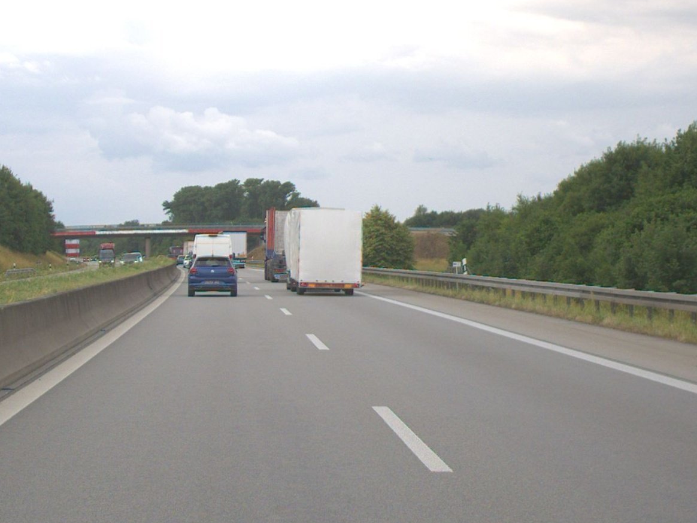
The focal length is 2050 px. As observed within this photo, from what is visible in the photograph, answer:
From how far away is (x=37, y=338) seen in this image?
25.9 m

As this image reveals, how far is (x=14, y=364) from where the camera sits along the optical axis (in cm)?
2262

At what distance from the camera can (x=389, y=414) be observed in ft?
62.7

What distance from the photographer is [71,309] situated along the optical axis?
31.4 m

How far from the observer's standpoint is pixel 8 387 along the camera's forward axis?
840 inches

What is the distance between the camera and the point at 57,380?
77.7ft

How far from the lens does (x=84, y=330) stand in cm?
3228

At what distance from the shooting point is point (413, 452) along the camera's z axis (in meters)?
15.5
